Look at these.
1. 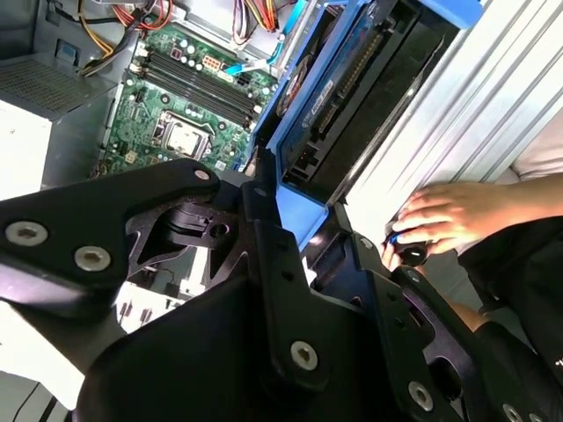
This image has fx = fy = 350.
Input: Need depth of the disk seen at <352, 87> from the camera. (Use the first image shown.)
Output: 12.9 centimeters
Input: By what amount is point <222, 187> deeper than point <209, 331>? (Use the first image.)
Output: 4.7 centimeters
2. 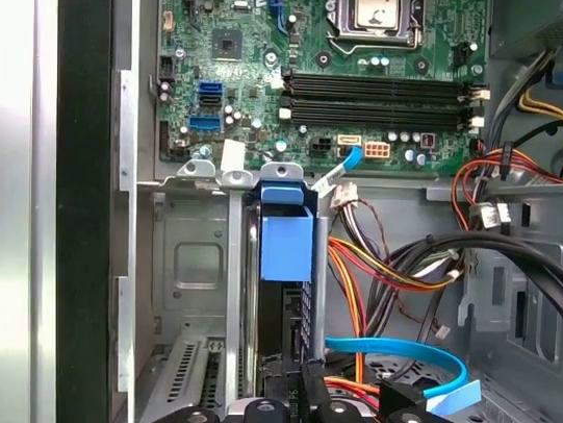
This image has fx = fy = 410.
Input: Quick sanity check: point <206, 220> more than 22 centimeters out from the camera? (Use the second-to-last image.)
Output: No
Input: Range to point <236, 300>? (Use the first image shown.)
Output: 7.7 centimeters
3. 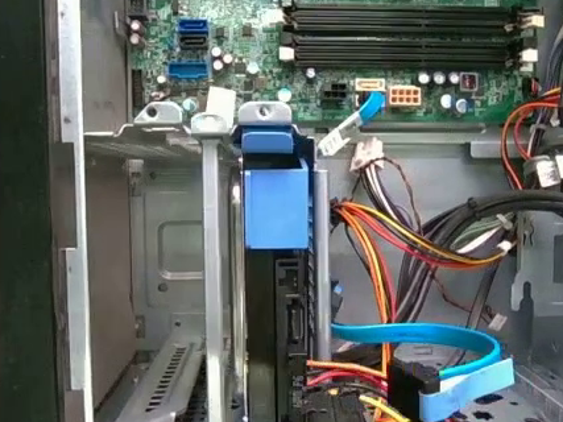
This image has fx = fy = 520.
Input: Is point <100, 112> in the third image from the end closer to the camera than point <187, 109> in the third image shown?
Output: No
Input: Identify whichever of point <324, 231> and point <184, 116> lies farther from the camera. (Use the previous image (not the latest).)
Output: Point <184, 116>
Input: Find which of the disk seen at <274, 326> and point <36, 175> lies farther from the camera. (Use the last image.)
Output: The disk seen at <274, 326>
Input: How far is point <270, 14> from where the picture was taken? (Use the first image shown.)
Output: 34.6 centimeters
